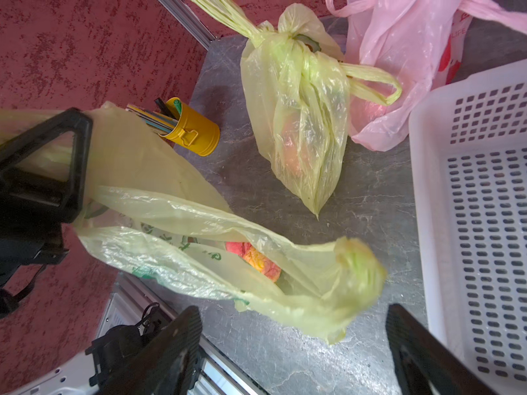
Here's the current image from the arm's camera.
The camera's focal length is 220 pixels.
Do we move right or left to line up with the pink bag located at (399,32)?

Right.

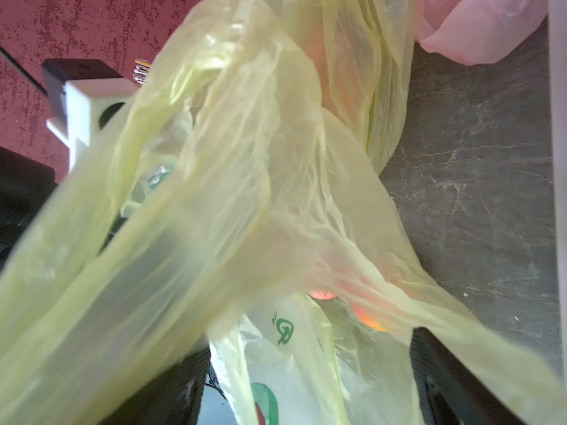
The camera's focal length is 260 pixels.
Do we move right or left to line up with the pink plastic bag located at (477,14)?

Right.

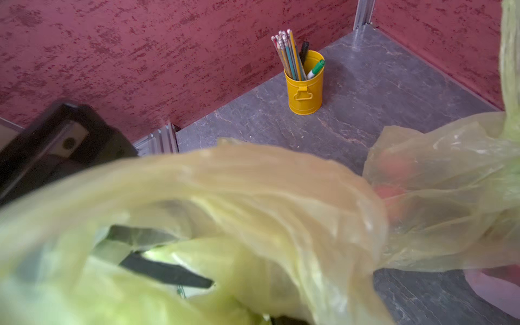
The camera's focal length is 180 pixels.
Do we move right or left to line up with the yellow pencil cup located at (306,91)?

Right.

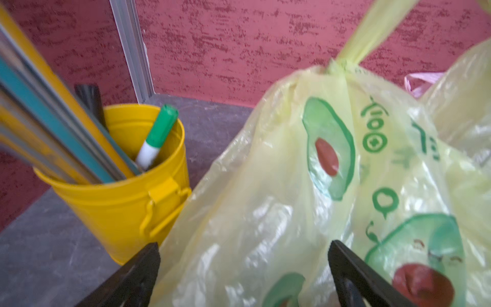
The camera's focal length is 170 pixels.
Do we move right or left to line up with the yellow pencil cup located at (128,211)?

Left.

